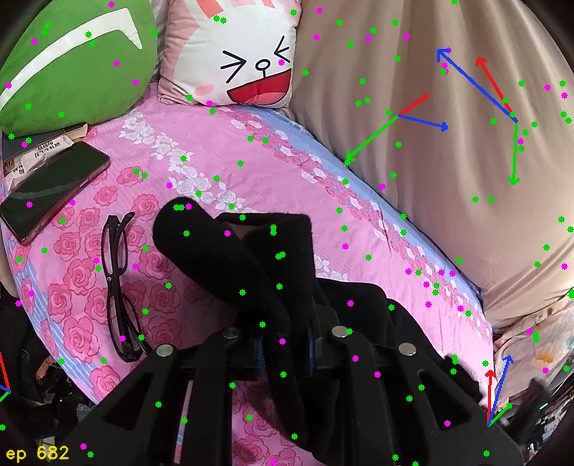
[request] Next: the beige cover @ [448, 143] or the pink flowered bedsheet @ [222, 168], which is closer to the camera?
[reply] the pink flowered bedsheet
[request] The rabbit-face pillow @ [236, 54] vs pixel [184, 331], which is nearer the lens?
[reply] pixel [184, 331]
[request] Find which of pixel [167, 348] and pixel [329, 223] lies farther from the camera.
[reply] pixel [329, 223]
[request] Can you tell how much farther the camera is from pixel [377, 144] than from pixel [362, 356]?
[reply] 43.3cm
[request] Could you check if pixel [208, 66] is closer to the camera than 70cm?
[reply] yes
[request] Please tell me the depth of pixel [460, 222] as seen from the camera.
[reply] 45.4cm
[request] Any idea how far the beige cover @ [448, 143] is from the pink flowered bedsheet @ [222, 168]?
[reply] 48.0cm
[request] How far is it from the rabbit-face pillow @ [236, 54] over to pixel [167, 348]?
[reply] 52.5cm
